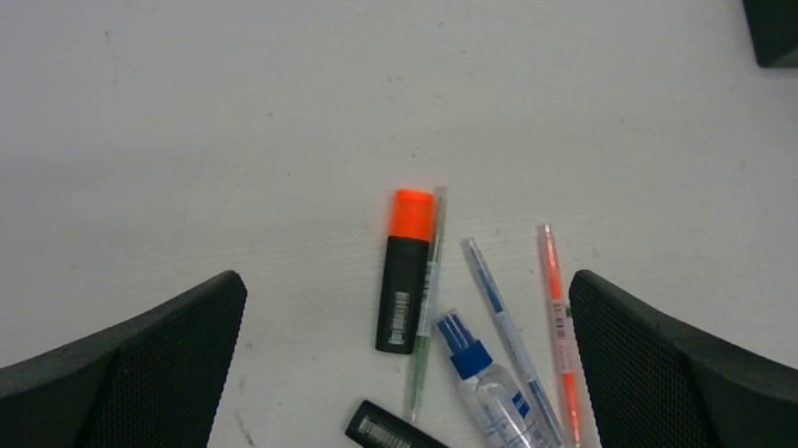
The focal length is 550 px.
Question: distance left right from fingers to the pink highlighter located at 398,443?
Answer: Should be 0.01 m left.

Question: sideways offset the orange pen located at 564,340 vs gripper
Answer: 0.10 m right, more or less.

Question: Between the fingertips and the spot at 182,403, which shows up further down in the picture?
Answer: The spot at 182,403 is further down in the picture.

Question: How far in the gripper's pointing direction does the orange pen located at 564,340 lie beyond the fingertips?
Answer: That'd be 0.10 m.

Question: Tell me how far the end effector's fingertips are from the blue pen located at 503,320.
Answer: About 0.22 m straight-line.

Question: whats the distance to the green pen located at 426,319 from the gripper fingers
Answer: About 0.20 m.

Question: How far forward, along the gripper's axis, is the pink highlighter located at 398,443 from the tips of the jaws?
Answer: 0.04 m or so.

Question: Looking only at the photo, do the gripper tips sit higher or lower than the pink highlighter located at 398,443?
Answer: The gripper tips are higher in the photo.

